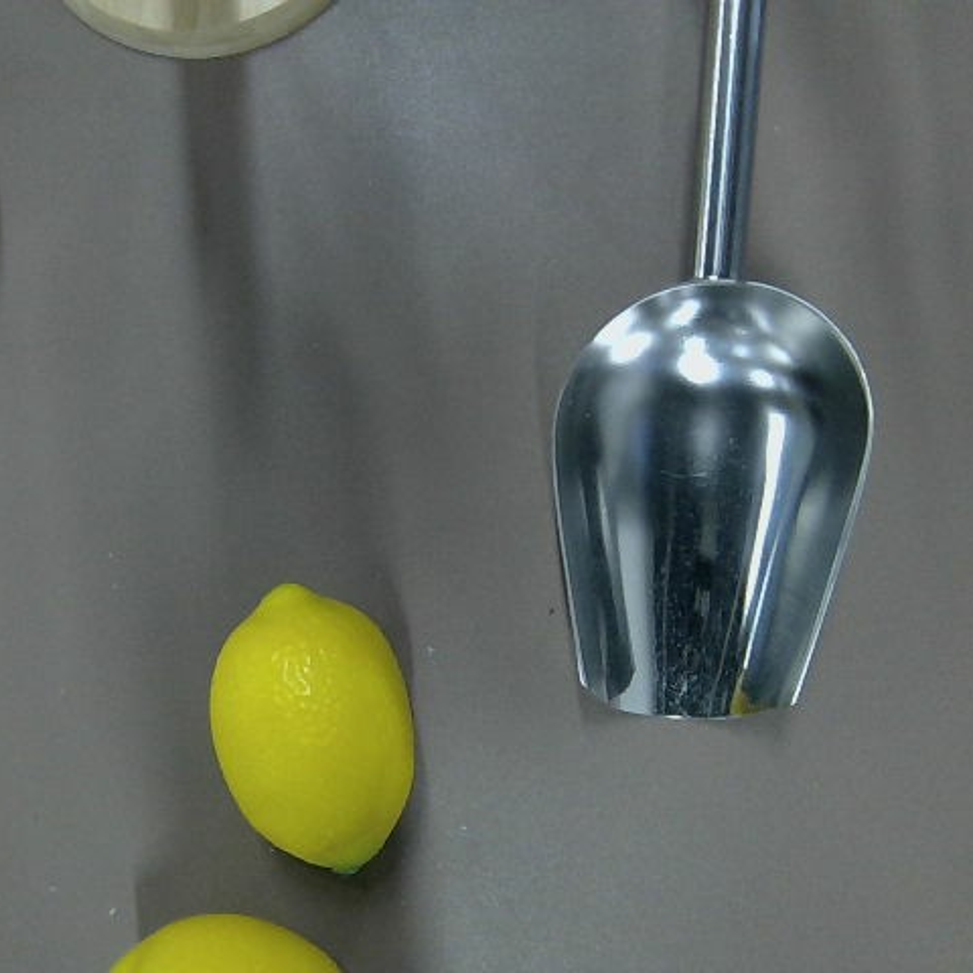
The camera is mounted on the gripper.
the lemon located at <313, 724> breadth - 2.5 inches.
